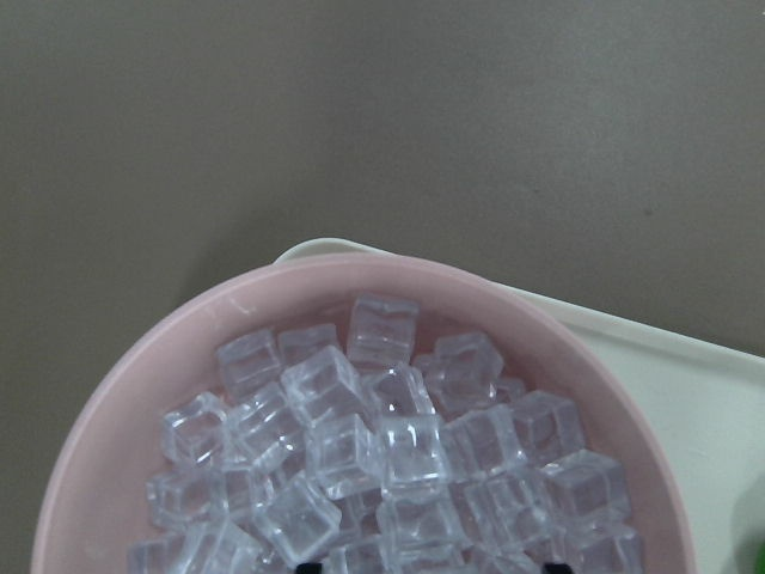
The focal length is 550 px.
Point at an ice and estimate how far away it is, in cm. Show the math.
Position in the image: (548, 427)
Opposite edges: (534, 392), (561, 456)
Apparent size = sqrt((561 - 534)^2 + (456 - 392)^2) = 69 px
True size ≈ 2.5 cm
Distance = focal length * true size / apparent size = 550 * 2.5 / 69 = 19.9 cm
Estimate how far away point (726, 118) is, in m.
0.277
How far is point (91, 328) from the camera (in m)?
0.287
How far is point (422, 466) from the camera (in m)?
0.194
